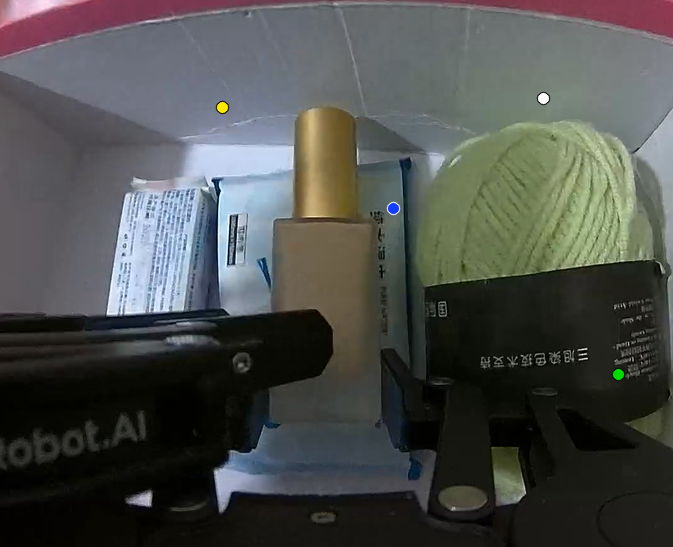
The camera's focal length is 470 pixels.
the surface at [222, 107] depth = 0.166 meters.
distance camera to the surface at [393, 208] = 0.167 meters.
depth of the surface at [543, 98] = 0.123 meters.
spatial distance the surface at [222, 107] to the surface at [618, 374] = 0.157 meters.
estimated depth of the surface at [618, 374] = 0.095 meters.
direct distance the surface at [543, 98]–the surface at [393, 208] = 0.066 meters.
